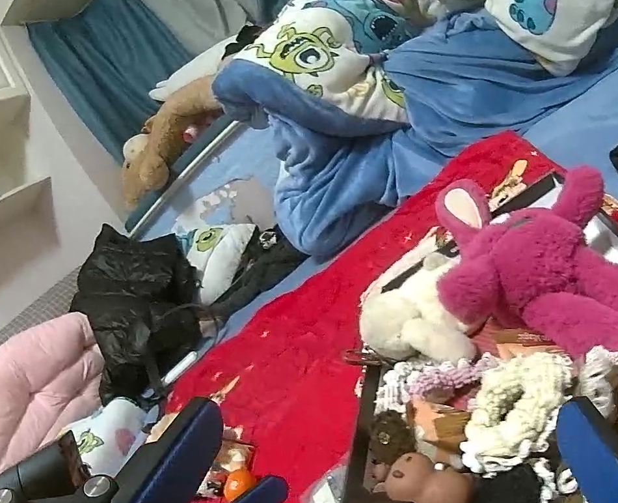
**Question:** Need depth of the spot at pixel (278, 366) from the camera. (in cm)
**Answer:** 57.6 cm

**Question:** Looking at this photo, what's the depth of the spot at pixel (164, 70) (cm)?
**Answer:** 190.7 cm

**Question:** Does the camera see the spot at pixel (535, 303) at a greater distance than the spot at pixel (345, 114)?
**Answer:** nope

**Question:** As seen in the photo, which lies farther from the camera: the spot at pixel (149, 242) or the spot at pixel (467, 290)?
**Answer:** the spot at pixel (149, 242)

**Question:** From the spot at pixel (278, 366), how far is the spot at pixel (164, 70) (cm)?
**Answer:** 190.4 cm

